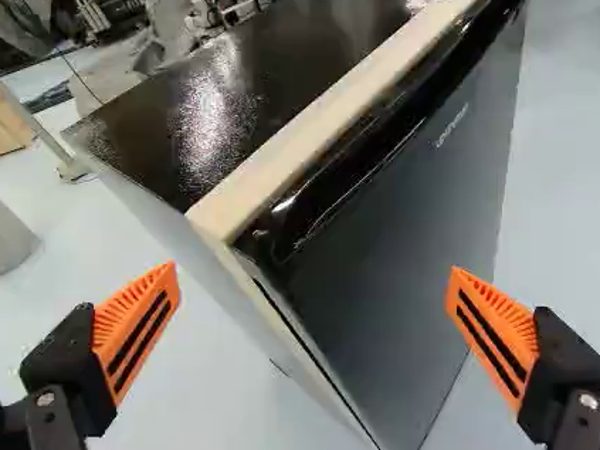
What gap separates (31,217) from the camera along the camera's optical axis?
2111mm

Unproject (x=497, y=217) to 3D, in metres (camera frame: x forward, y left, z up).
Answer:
(0.629, -0.379, 0.014)

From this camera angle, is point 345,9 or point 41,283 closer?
point 345,9

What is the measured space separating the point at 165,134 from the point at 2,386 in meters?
1.478

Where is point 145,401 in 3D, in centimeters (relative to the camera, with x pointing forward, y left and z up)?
(107.5, 45.9, -52.3)

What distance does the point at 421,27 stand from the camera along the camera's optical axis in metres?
0.340

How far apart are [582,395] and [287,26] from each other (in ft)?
1.725

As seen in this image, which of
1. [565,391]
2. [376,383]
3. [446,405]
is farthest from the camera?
[446,405]

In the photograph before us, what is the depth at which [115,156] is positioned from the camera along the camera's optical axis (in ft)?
1.161

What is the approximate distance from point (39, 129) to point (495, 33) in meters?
2.439

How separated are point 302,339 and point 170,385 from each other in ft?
3.097

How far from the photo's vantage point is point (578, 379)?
0.111m

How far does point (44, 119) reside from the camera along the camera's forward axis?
341.5cm

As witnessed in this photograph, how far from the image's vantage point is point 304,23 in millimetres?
468

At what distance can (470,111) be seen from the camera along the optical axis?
347mm

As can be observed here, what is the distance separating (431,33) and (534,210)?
978 millimetres

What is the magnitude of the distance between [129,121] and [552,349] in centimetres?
44.5

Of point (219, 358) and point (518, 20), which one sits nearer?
point (518, 20)

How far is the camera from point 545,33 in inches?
68.90

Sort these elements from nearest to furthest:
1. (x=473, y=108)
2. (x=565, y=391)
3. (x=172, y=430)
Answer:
(x=565, y=391) → (x=473, y=108) → (x=172, y=430)

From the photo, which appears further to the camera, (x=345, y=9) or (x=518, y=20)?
(x=345, y=9)

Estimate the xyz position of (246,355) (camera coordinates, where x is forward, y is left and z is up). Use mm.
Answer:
(1064, 160, -391)

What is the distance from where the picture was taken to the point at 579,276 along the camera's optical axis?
885mm
